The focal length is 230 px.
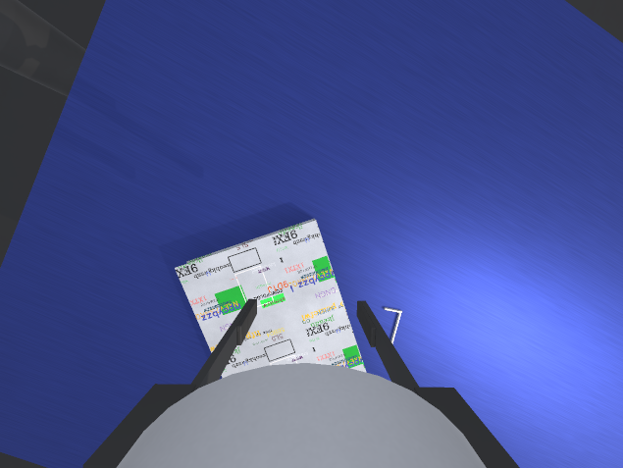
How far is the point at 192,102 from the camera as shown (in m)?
0.254

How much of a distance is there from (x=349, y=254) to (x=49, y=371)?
0.398 metres

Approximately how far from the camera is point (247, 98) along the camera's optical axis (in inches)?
10.12

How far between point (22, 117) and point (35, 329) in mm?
1245

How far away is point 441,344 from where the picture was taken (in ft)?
1.023

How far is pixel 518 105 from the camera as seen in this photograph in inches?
10.85

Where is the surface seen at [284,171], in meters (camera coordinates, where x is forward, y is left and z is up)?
(0.270, 0.032, 0.074)

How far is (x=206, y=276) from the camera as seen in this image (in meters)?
0.252

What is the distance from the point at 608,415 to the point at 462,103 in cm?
50.4

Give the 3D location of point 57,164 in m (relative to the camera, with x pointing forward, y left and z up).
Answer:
(0.255, 0.280, 0.077)

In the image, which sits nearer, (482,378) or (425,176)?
(425,176)

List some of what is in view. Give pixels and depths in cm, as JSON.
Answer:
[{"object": "book", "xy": [284, 296], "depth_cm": 26.0}, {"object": "hex key", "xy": [397, 321], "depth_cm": 30.0}]

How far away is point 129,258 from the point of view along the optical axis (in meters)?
0.273

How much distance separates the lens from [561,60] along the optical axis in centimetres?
27.2

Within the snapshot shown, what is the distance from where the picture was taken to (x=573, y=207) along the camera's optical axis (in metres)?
0.297

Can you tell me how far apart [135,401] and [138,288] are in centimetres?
15.2
